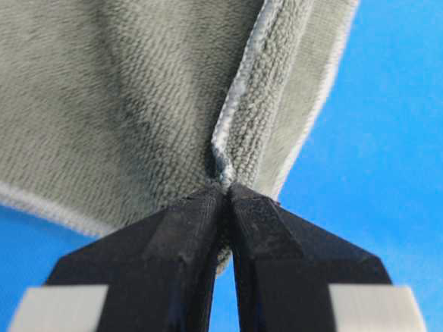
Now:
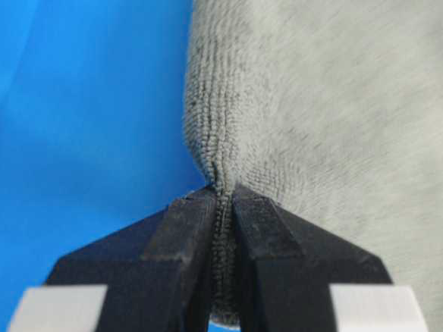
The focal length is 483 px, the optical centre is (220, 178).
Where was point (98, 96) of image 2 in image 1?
out of view
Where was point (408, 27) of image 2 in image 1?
out of view
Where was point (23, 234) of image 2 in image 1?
out of view
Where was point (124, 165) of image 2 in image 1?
out of view
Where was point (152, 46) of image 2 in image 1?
out of view
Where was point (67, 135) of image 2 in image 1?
out of view
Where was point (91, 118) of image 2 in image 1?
out of view
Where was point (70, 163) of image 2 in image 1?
out of view
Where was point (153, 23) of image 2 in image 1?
out of view
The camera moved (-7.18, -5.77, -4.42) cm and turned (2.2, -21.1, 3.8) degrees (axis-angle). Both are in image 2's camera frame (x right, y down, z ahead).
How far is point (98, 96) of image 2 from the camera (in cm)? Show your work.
Match in image 1: out of view, so can't triangulate
Depth: about 25.4 cm
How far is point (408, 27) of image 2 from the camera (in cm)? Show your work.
Match in image 1: out of view, so can't triangulate
Depth: about 24.5 cm
